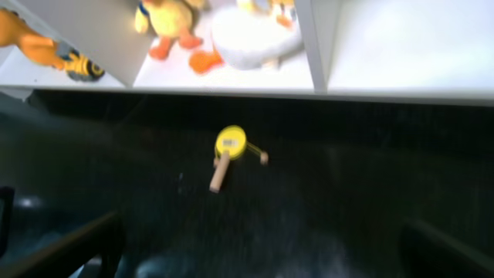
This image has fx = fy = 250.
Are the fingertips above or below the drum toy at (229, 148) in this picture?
Below
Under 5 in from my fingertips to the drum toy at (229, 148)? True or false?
False
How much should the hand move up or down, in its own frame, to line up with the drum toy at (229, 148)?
Down: 4.8 in
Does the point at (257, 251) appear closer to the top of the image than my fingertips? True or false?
False
